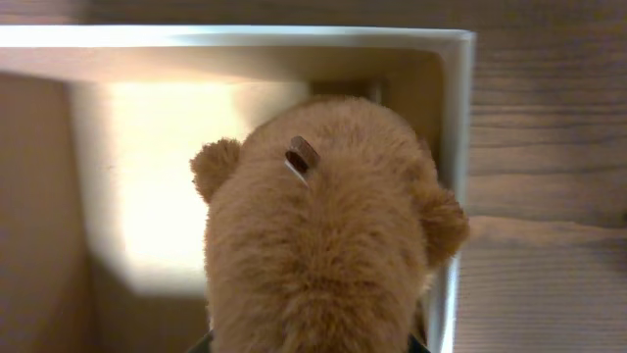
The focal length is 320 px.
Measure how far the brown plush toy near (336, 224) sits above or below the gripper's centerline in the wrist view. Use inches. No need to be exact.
Should be 1 inch up.
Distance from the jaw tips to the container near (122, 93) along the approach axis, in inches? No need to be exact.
About 5 inches.
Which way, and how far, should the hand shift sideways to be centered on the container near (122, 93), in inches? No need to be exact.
Looks like 4 inches to the left.
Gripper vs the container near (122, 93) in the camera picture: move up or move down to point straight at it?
I'd say up.
